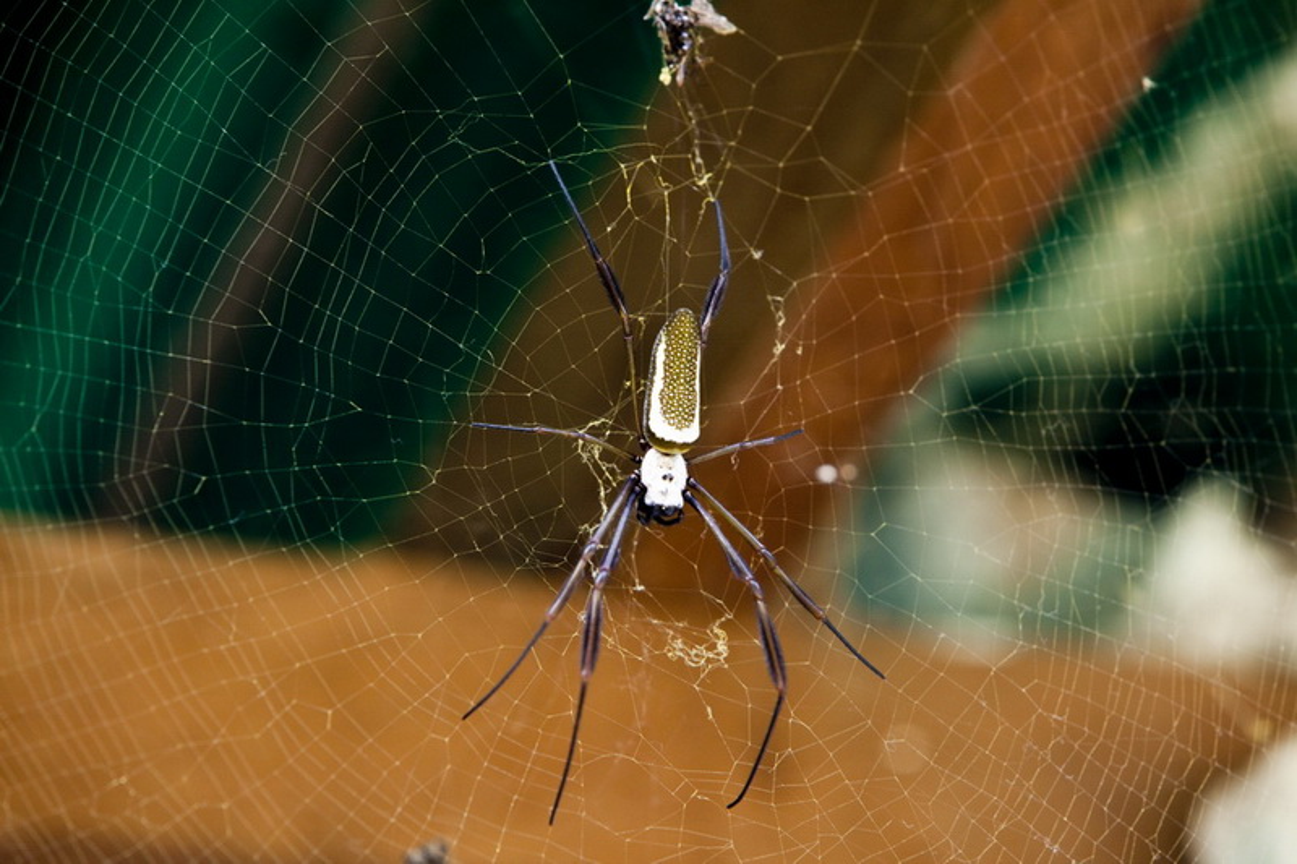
From where this photo was taken, how far away is the spider at (x=663, y=493)?

Around 6.7 in.

what's the real distance pixel (x=255, y=109) to the spider at (x=663, y=493)

Close to 3.7 in.

What's the depth to pixel (x=174, y=532)?

About 7.6 in.

Check: pixel (x=169, y=535) nearer than 20 in to camera? Return a boolean.

True

Work out how far pixel (x=487, y=375) is from the camera's viewpoint.

Maybe 7.4 in.

How far into the scene is pixel (x=255, y=109), counting from the camera?

I'd estimate 6.9 in.

